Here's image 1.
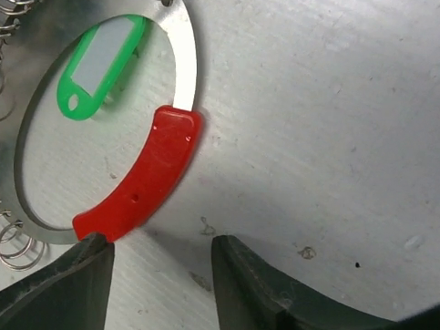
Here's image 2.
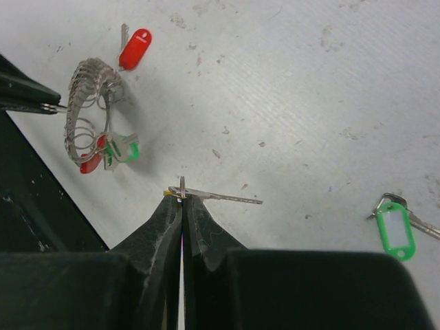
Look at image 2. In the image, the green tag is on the right.
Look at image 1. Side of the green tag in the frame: left.
